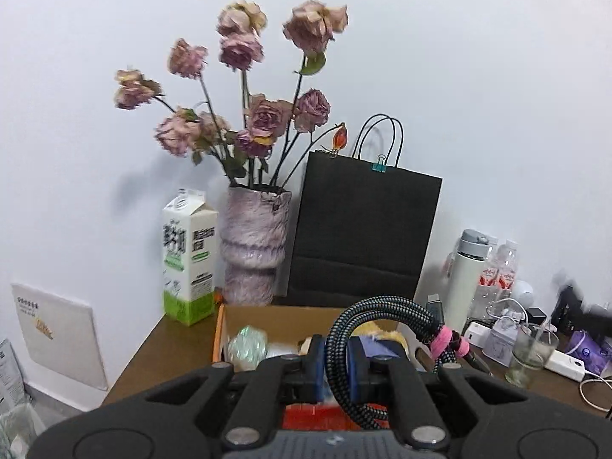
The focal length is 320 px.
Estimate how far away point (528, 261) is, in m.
0.763
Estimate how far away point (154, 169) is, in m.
0.619
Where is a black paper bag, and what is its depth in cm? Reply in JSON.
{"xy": [365, 223], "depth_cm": 58.9}
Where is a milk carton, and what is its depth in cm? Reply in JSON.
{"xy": [190, 242], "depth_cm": 46.7}
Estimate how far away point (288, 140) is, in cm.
48.8
